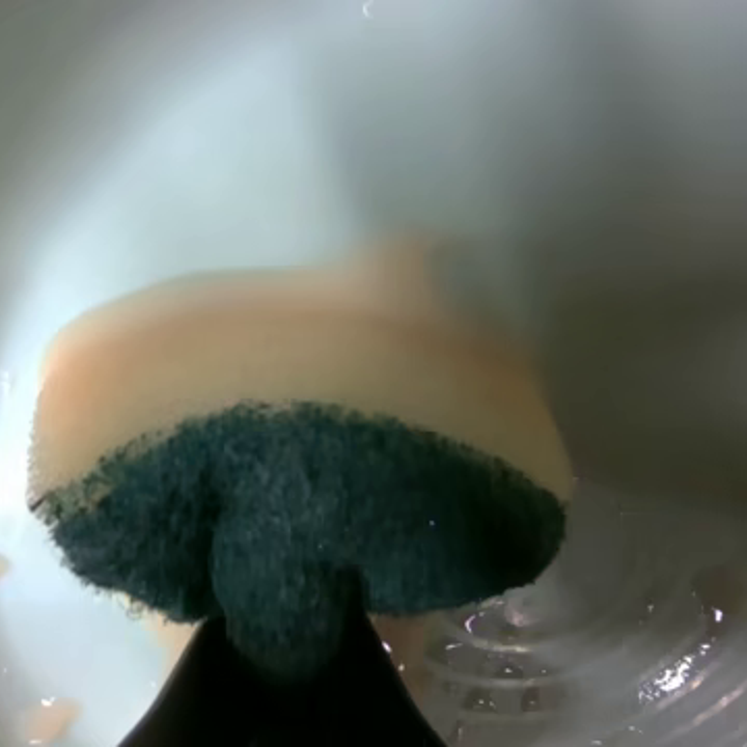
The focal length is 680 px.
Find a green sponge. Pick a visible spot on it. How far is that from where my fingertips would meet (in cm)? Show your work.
Where the fingertips would meet: pixel (284, 613), depth: about 9.5 cm
Green sponge: pixel (264, 509), depth: about 7.8 cm
Forward = object depth - fingertip depth = 7.8 - 9.5 = -1.7 cm
Right of the fingertips: about -0.2 cm
Down from the fingertips: about -1.8 cm
Straight-line distance = sqrt(forward^2 + right^2 + down^2) = sqrt((-1.7)^2 + (-0.2)^2 + (-1.8)^2) = 2.5 cm
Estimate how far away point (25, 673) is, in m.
0.100
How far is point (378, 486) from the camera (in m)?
0.079
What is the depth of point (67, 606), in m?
0.097
